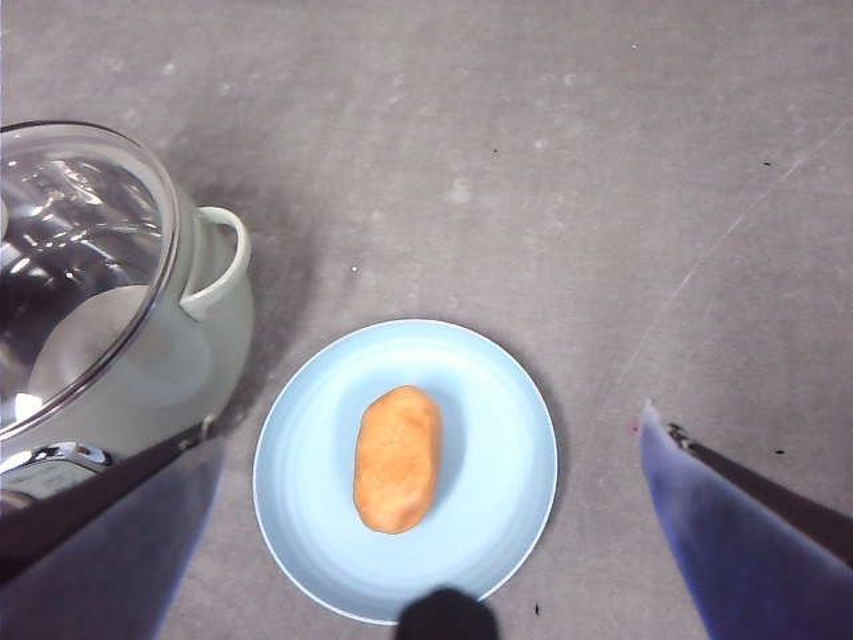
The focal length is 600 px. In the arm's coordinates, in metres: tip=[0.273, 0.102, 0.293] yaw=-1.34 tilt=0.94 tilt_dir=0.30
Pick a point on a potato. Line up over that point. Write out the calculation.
Potato: pixel (397, 458)
Spot straight below the gripper: (477, 601)
Error right in the picture: about -0.044 m
Error up in the picture: about 0.071 m
Picture right, in the arm's axes = (cos(yaw), sin(yaw)) = (cos(-1.34), sin(-1.34)) = (0.229, -0.973)
Picture up, in the arm's axes = (-sin(yaw), cos(yaw)) = (0.973, 0.229)
Move = error right * picture right + error up * picture up = -0.044 * (0.229, -0.973) + 0.071 * (0.973, 0.229) = (0.059, 0.059) m
Goal = tip + move = (0.273, 0.102) + (0.059, 0.059) = (0.332, 0.161) m
Length of the move = sqrt(0.059^2 + 0.059^2) = 0.083 m
Lined up already (within 0.02 m)? 0.083 >= 0.02, so no
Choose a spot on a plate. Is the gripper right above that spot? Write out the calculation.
Plate: pixel (507, 452)
Spot straight below the gripper: (477, 601)
Error right in the picture: about 0.023 m
Error up in the picture: about 0.091 m
Picture right, in the arm's axes = (cos(yaw), sin(yaw)) = (cos(-1.34), sin(-1.34)) = (0.229, -0.973)
Picture up, in the arm's axes = (-sin(yaw), cos(yaw)) = (0.973, 0.229)
Move = error right * picture right + error up * picture up = 0.023 * (0.229, -0.973) + 0.091 * (0.973, 0.229) = (0.094, -0.002) m
Goal = tip + move = (0.273, 0.102) + (0.094, -0.002) = (0.367, 0.100) m
Length of the move = sqrt(0.094^2 + (-0.002)^2) = 0.094 m
Lined up (within 0.02 m)? 0.094 >= 0.02, so no
